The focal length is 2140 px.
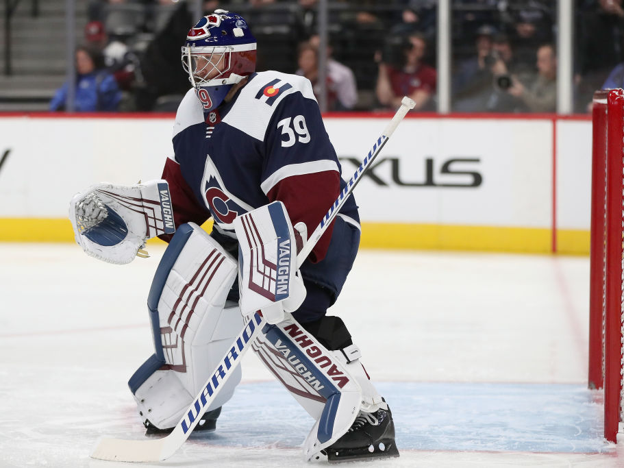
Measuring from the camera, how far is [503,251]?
12692 millimetres

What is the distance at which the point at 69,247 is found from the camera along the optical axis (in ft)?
43.0

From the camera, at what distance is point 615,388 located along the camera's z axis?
534 centimetres

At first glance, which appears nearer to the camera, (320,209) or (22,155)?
(320,209)

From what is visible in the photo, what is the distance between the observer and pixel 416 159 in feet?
41.7

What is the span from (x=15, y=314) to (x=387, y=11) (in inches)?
209

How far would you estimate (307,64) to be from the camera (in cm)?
1369

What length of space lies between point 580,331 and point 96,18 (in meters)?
6.80

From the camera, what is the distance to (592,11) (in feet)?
41.8

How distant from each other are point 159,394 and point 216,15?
1.01 metres

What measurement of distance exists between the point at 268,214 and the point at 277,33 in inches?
369

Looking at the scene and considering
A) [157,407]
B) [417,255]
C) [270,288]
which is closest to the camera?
[270,288]

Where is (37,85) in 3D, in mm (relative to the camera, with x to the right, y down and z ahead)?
(-2045, -1107, 15967)

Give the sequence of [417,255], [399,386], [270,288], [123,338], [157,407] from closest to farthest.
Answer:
[270,288] → [157,407] → [399,386] → [123,338] → [417,255]

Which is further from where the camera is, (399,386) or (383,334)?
(383,334)

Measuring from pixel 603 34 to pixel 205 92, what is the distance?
25.7 feet

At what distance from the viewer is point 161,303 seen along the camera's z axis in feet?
17.5

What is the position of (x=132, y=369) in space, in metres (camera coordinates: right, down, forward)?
(-0.59, 0.45, 7.06)

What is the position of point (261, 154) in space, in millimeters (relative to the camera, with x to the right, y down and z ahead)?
(-118, -186, 5008)

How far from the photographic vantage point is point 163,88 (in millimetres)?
14050

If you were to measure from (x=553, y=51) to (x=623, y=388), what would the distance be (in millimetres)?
7594

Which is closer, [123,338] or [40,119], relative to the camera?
[123,338]

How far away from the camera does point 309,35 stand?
13719mm
